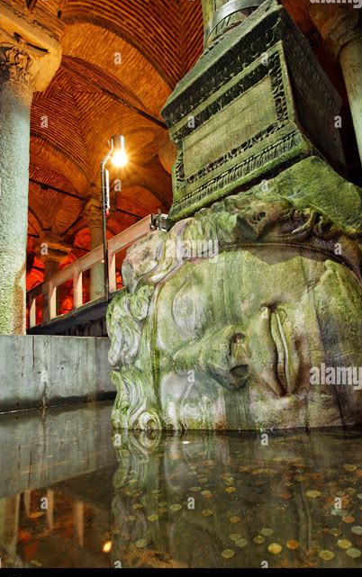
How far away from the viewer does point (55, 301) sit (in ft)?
31.3

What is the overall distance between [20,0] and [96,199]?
21.9ft

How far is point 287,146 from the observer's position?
193cm

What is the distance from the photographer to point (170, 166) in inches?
380

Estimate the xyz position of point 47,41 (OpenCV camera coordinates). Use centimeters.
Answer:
(-209, -387, 571)

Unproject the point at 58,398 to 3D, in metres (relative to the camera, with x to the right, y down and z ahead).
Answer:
(-1.22, 1.09, 3.79)

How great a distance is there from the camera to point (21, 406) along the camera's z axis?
348cm

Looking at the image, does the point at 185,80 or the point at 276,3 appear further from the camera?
the point at 185,80

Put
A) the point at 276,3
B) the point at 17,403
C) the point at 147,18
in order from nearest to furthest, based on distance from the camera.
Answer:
1. the point at 276,3
2. the point at 17,403
3. the point at 147,18

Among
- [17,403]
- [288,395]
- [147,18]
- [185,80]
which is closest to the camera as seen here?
[288,395]

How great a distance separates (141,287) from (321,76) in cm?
195

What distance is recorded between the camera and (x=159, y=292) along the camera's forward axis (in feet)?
6.29

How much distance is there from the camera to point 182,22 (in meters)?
8.72

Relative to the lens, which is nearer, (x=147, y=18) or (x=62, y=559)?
(x=62, y=559)

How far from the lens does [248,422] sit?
4.99ft

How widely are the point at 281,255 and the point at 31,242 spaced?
18993 millimetres

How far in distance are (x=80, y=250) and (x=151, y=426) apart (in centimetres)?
1970

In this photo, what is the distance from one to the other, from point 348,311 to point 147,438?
3.28 feet

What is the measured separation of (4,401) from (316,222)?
3.05 meters

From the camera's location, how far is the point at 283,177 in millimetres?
1902

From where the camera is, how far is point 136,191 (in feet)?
51.7

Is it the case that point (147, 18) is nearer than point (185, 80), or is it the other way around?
point (185, 80)

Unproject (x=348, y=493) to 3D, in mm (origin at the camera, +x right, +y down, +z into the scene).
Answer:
(371, 451, 828)
